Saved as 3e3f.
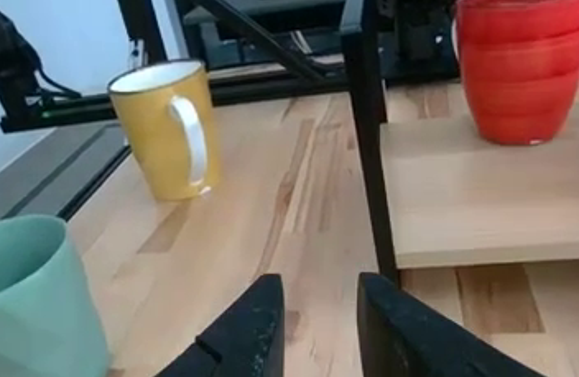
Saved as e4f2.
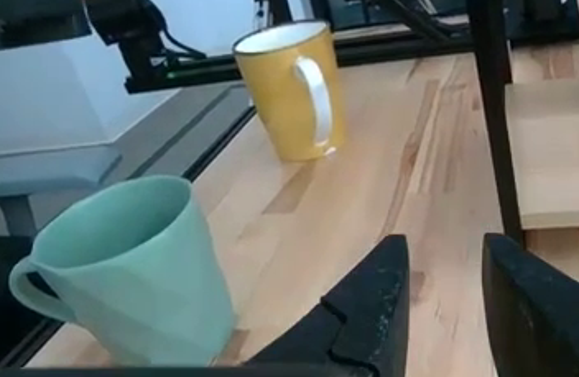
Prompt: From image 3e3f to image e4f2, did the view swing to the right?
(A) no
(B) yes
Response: A

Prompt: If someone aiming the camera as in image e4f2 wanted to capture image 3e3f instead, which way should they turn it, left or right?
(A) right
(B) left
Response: A

